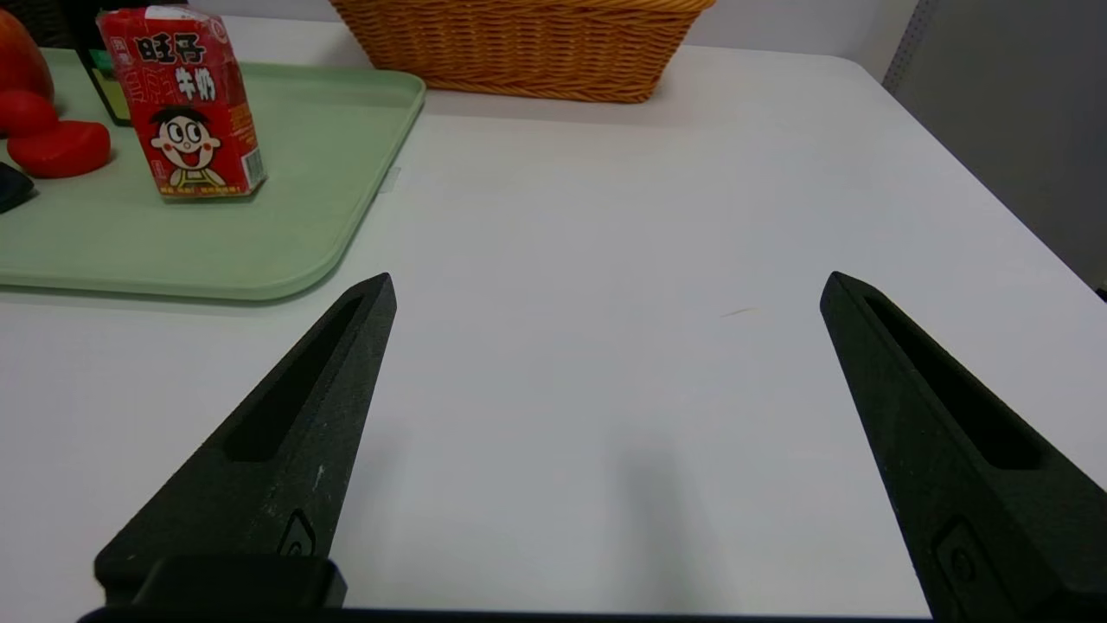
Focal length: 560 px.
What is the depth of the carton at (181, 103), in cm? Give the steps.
Actual span ~ 5.8 cm
Edges: (132, 121), (243, 81)
Span in the image = sqrt((243 - 132)**2 + (121 - 81)**2) = 118 px
Distance = focal length * actual span / span in the image = 560 * 5.8 / 118 = 27.5 cm
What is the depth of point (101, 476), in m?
0.193
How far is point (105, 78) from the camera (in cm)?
35.3
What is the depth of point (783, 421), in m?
0.226
